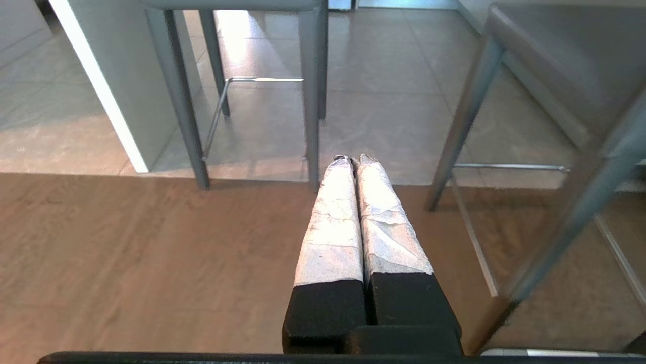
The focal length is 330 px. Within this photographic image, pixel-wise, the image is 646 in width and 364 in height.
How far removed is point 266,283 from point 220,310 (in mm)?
123

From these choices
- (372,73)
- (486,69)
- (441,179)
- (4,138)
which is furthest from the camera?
(372,73)

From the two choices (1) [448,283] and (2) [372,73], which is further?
(2) [372,73]

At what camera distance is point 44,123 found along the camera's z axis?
4.192 ft

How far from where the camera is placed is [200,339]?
0.719 m

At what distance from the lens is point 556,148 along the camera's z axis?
122.9 centimetres

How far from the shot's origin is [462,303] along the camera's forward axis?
31.33 inches

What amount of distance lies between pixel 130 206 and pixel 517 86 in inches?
66.85

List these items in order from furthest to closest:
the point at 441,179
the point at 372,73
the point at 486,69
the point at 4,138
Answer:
1. the point at 372,73
2. the point at 4,138
3. the point at 441,179
4. the point at 486,69

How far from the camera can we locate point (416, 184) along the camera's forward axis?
1086mm

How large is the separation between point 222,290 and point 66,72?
151.5 cm

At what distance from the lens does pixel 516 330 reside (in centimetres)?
75.2

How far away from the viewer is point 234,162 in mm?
1138

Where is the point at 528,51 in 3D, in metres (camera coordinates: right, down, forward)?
(0.315, -0.207, 0.500)

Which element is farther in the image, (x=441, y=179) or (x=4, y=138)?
(x=4, y=138)

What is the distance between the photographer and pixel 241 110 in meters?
1.375

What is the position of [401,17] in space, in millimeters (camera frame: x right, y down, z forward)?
(530, -1156, 2237)

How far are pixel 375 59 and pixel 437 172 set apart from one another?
3.522 feet

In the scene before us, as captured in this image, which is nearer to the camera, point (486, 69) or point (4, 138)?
point (486, 69)

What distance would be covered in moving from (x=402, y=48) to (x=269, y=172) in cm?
124.1

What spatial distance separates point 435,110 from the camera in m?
1.407

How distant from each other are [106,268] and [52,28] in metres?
1.930

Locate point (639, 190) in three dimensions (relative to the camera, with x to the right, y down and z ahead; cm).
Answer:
(105.1, 1.6, 107.8)
